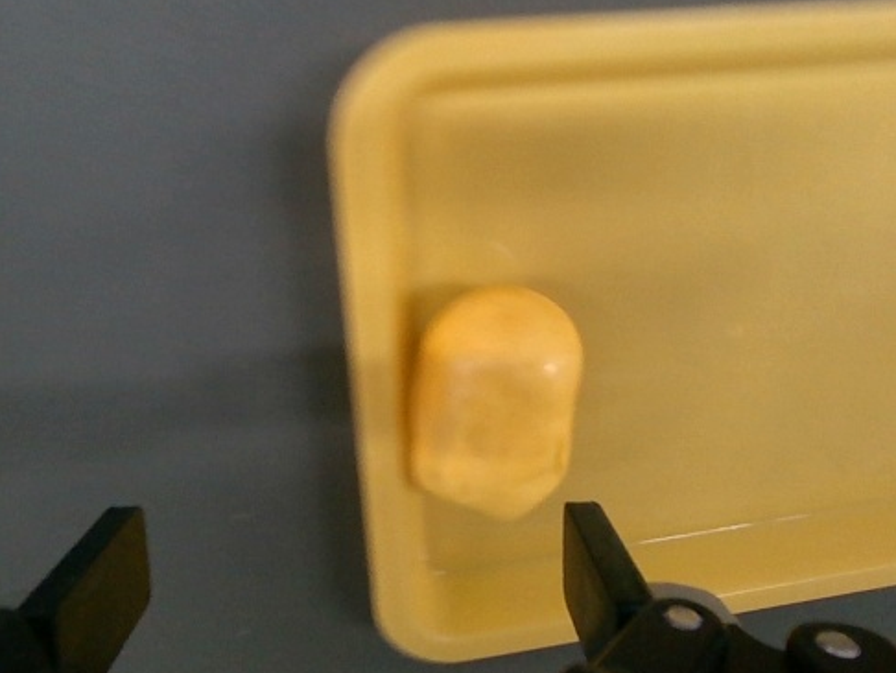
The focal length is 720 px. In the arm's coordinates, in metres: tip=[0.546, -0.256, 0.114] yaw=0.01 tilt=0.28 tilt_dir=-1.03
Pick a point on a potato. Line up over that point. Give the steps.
Potato: pixel (493, 404)
Spot straight below the gripper: (329, 342)
Offset right in the image ≈ 0.052 m
Offset up in the image ≈ -0.007 m
Image right, in the arm's axes = (cos(yaw), sin(yaw)) = (cos(0.01), sin(0.01)) = (1.000, 0.010)
Image up, in the arm's axes = (-sin(yaw), cos(yaw)) = (-0.010, 1.000)
Move = offset right · image right + offset up · image up = 0.052 · (1.000, 0.010) + (-0.007) · (-0.010, 1.000) = (0.052, -0.006) m
Goal = tip + move = (0.546, -0.256) + (0.052, -0.006) = (0.598, -0.262) m
Length of the move = √(0.052² + (-0.006)²) = 0.052 m
Lined up to begin with (within 0.02 m)? 0.052 ≥ 0.02, so no
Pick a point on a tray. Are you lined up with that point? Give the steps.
Tray: pixel (729, 200)
Spot straight below the gripper: (329, 342)
Offset right in the image ≈ 0.159 m
Offset up in the image ≈ 0.049 m
Image right, in the arm's axes = (cos(yaw), sin(yaw)) = (cos(0.01), sin(0.01)) = (1.000, 0.010)
Image up, in the arm's axes = (-sin(yaw), cos(yaw)) = (-0.010, 1.000)
Move = offset right · image right + offset up · image up = 0.159 · (1.000, 0.010) + 0.049 · (-0.010, 1.000) = (0.159, 0.051) m
Goal = tip + move = (0.546, -0.256) + (0.159, 0.051) = (0.705, -0.205) m
Length of the move = √(0.159² + 0.051²) = 0.167 m
Lined up (within 0.02 m)? 0.167 ≥ 0.02, so no
